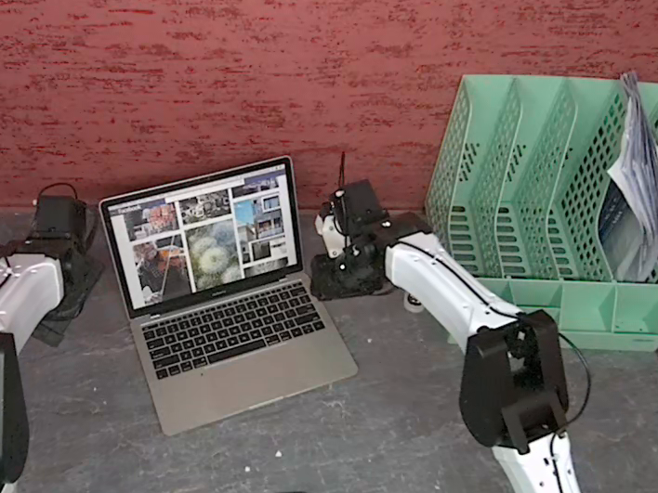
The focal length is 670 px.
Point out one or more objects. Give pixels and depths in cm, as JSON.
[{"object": "papers in organizer", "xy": [633, 214], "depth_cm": 96.2}]
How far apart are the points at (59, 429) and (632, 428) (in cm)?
82.4
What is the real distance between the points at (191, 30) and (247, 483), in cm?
65.3
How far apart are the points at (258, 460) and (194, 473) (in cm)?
9.0
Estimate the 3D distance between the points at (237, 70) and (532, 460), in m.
0.692
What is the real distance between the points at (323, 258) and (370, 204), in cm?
13.1
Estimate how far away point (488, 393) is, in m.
0.658
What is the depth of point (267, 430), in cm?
96.2
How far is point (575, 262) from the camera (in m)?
1.151
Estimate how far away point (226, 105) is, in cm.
109.1
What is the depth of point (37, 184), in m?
1.216
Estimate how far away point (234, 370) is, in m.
1.021
